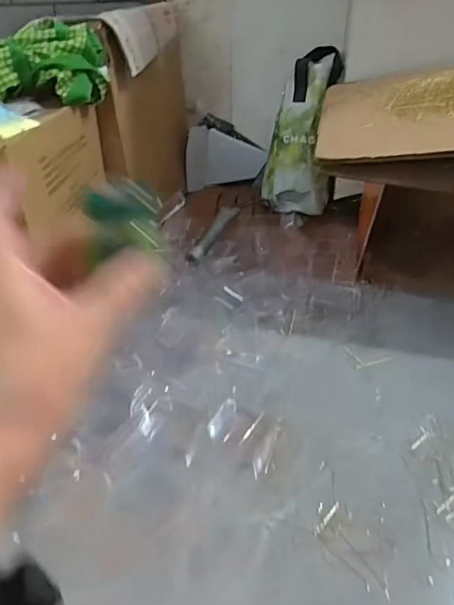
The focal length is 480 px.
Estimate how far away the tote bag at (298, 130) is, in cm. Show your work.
Endpoints: (314, 48), (296, 214)
Actual size ≈ 32.7 cm
Size in pixels = √((314 - 296)² + (214 - 48)²) = 167 px
Depth = focal length · actual size / size in pixels = 480 · 32.7 / 167 = 94.0 cm
